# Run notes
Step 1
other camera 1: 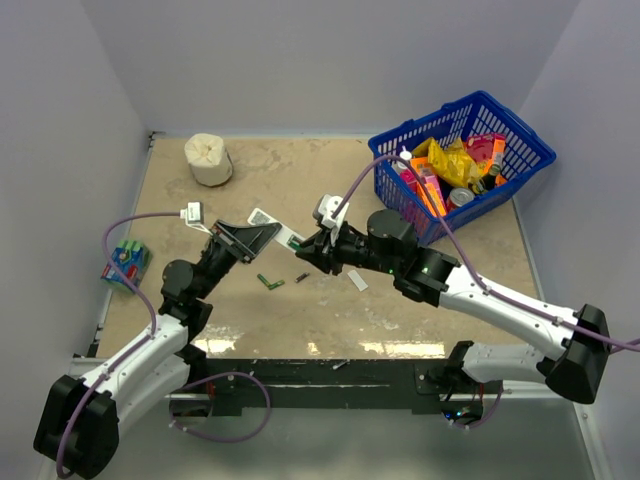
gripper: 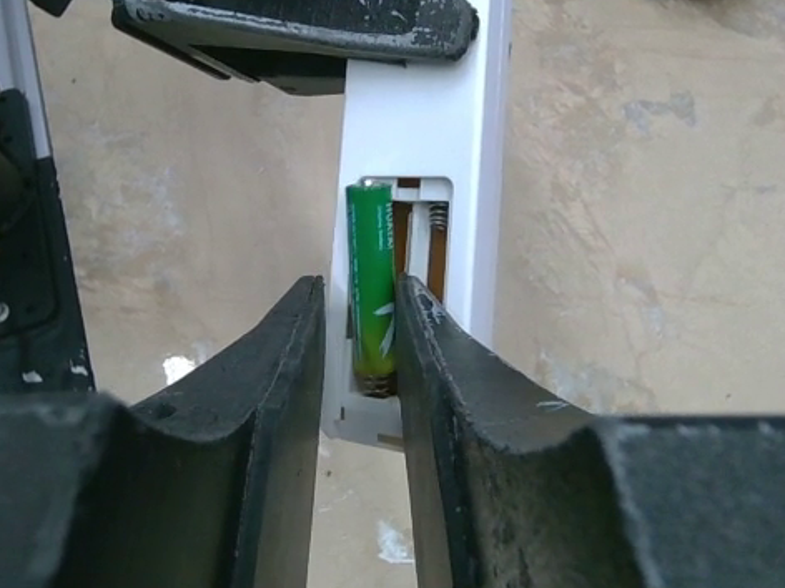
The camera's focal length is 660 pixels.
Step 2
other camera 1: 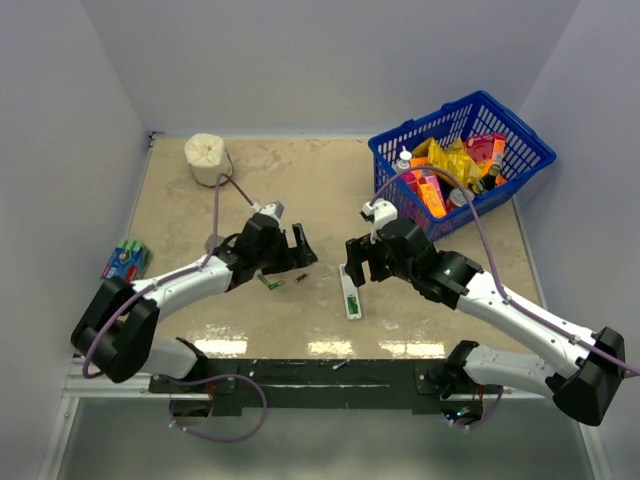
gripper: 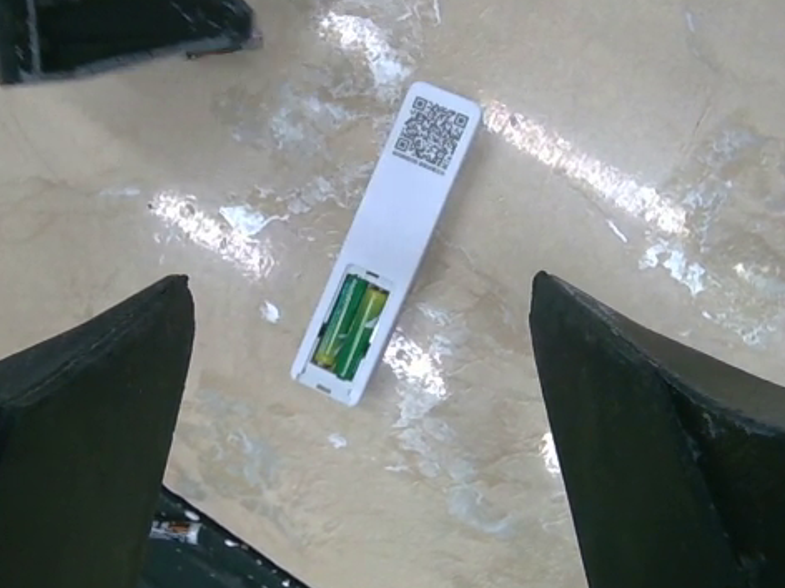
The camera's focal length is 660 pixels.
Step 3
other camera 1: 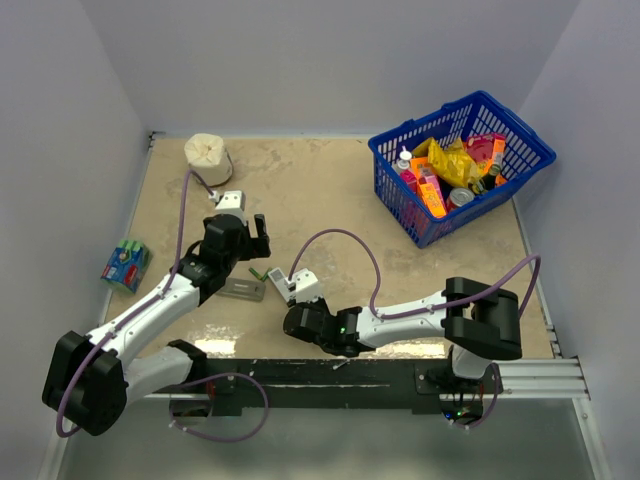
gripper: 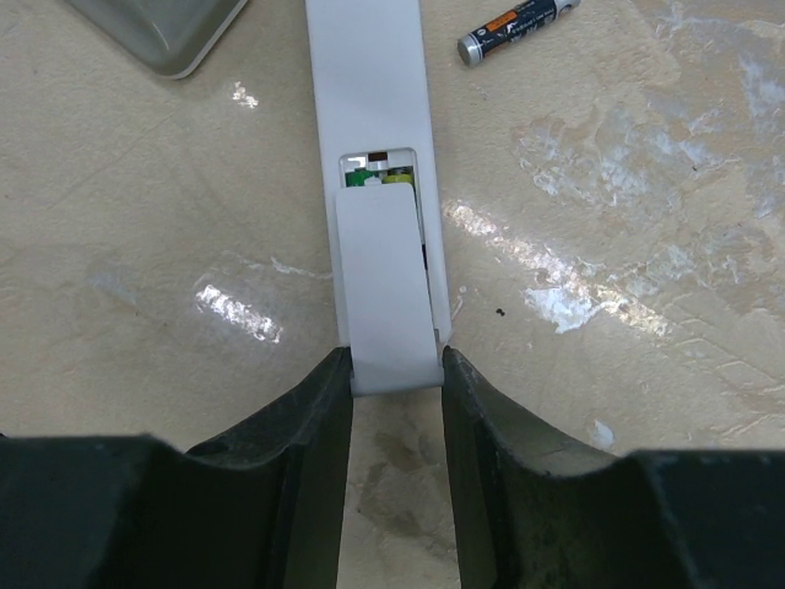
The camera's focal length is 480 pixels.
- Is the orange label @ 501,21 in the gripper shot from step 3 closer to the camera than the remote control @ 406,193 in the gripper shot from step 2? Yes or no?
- yes
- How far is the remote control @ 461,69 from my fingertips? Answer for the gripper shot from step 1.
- 5.4 centimetres
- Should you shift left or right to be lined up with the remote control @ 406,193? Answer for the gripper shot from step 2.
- right
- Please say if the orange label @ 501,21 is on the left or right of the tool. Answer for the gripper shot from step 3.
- right
